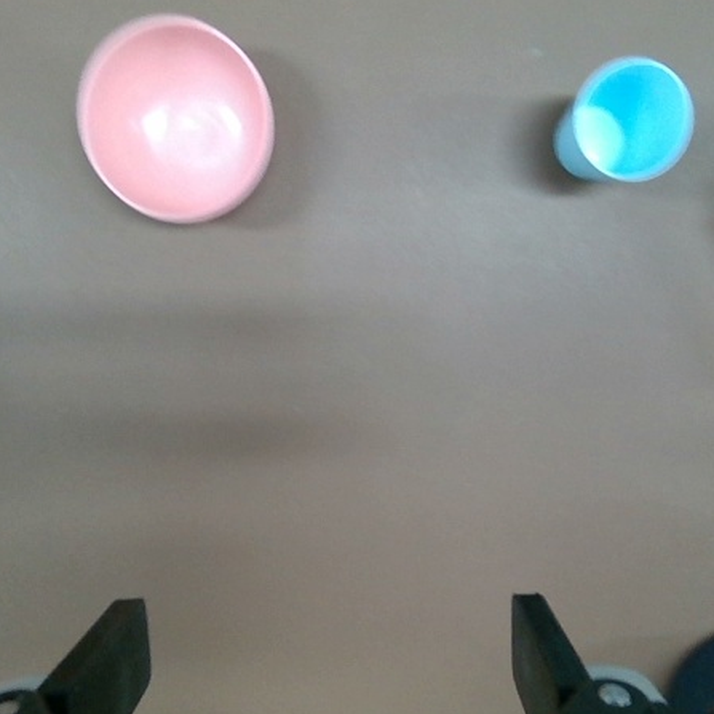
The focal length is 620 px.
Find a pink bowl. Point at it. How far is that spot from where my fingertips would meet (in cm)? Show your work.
Where the fingertips would meet: pixel (332, 602), depth ≈ 16.4 cm
Pink bowl: pixel (174, 112), depth ≈ 46.9 cm
Ahead = object depth − fingertip depth = 46.9 − 16.4 = 30.5 cm
Right of the fingertips ≈ -14.0 cm
Down from the fingertips ≈ -26.2 cm
Distance = √(ahead² + right² + down²) = √(30.5² + (-14.0)² + (-26.2)²) = 42.6 cm
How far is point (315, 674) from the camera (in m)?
0.58
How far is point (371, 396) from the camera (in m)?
0.53
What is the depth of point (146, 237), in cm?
49.9
